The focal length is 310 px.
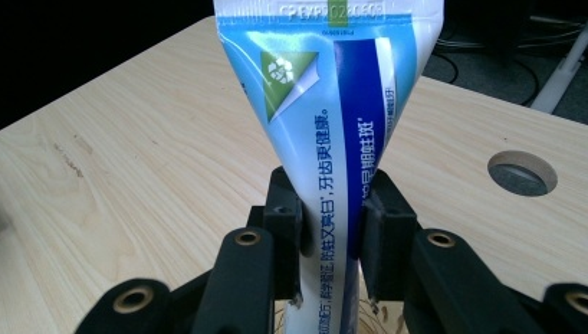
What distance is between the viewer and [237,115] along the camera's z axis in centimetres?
36.7

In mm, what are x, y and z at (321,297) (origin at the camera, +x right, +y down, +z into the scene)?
(8, 37, 89)

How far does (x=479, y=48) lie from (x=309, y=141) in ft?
5.497

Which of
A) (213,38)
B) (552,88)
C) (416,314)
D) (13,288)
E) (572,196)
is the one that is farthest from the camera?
(552,88)

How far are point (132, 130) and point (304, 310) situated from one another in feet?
1.190

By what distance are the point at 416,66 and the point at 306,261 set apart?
5.8 cm

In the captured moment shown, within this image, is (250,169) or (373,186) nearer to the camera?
(373,186)

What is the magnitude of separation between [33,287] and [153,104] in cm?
23.7

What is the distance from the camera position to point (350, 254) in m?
0.085

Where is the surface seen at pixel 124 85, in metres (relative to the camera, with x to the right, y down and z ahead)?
(-0.248, -0.119, 0.455)

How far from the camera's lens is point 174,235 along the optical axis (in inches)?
10.72

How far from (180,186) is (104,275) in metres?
0.098

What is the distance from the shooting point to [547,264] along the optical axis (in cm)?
20.8

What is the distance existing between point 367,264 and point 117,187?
31.3 cm

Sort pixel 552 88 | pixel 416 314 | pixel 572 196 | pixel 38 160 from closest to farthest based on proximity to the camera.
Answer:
pixel 416 314 < pixel 572 196 < pixel 38 160 < pixel 552 88

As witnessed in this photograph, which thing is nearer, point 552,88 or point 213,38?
point 213,38

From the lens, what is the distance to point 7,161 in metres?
0.382

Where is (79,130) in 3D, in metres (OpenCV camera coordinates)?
(-0.275, -0.047, 0.400)

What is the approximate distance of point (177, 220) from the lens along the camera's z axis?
0.924 feet

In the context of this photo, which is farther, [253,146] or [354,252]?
[253,146]

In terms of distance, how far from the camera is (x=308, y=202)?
81 millimetres

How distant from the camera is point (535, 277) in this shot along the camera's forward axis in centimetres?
20.4

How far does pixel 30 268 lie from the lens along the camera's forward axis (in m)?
0.275
